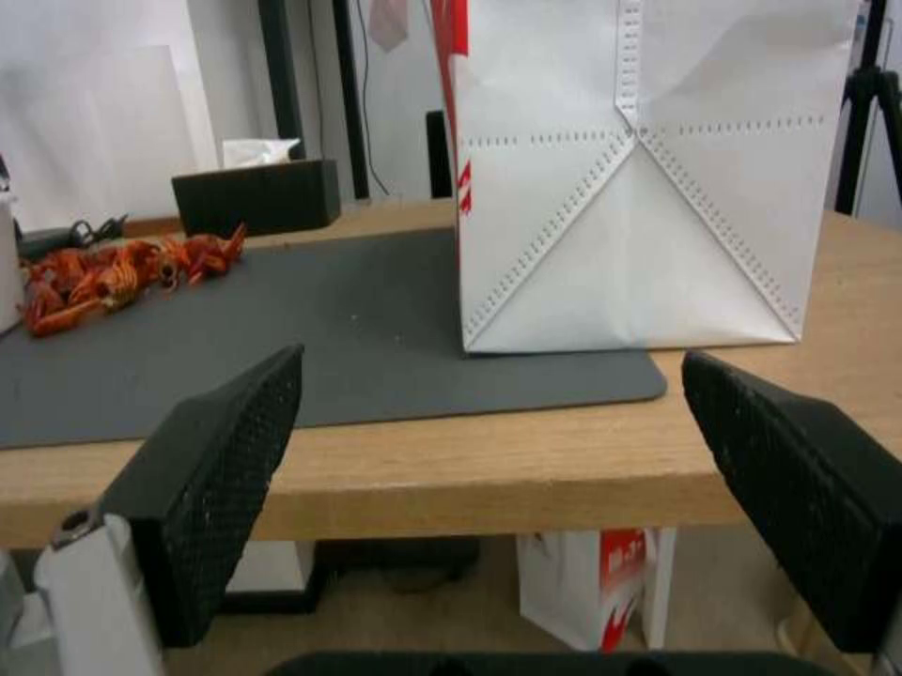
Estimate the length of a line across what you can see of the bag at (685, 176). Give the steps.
Actual size ≈ 19.4 cm
Edge pixels: (457, 176), (827, 176)
Size in the image = 827 − 457 = 370 px
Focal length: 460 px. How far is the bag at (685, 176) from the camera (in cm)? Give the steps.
Distance from the camera = focal length × actual size ÷ size in the image = 460 × 19.4 ÷ 370 = 24.1 cm
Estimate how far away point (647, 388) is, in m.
0.24
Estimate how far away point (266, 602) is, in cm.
115.3
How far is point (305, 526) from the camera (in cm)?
21.0
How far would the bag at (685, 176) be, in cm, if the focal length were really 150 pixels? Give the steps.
Distance from the camera = focal length × actual size ÷ size in the image = 150 × 19.4 ÷ 370 = 7.9 cm
